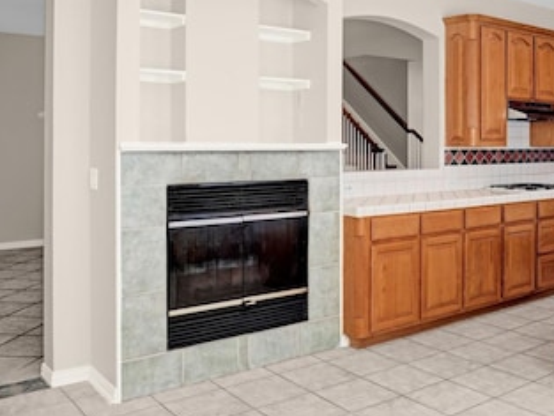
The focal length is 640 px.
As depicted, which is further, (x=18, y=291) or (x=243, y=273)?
(x=18, y=291)

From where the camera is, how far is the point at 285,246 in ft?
13.2

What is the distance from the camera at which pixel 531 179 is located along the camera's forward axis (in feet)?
20.6

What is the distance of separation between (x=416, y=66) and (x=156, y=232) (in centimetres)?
354

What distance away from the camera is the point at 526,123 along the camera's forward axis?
20.3 ft

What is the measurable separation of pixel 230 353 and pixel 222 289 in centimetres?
38

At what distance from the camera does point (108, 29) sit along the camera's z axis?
3490 mm

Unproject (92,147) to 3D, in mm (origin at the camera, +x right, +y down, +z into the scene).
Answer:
(-1008, -347, 3748)

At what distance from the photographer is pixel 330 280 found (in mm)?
4222

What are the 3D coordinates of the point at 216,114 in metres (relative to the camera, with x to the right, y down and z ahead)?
(-0.35, -0.57, 3.91)

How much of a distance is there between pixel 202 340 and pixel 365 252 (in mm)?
1138

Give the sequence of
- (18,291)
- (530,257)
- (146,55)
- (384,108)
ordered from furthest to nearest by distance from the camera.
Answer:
(384,108) → (18,291) → (530,257) → (146,55)

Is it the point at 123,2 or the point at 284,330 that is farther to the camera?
the point at 284,330

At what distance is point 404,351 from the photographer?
4.14 meters

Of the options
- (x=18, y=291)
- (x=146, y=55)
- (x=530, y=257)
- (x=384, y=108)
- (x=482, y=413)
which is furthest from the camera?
(x=384, y=108)

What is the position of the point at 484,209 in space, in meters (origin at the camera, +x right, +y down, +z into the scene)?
(1.57, 0.02, 4.72)

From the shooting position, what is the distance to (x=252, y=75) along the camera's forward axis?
3.99m

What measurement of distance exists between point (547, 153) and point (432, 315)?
9.55ft

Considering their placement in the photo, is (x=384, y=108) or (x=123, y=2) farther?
(x=384, y=108)

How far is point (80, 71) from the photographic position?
12.3 feet

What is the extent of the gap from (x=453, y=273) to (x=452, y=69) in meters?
1.82

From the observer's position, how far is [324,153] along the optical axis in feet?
13.5

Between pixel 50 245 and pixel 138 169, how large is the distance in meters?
0.74
